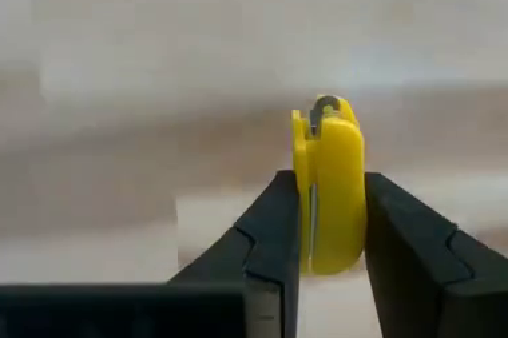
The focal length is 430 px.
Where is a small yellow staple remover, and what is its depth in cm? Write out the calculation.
Pixel: (325, 185)
Opposite edges: (296, 186), (363, 183)
Span in the image = √((363 - 296)² + (186 - 183)²) = 67 px
True span ≈ 1.4 cm
Depth = focal length × true span / span in the image = 430 × 1.4 / 67 = 9.0 cm
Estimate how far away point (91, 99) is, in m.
0.173
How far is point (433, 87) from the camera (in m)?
0.206
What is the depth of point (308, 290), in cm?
20.7
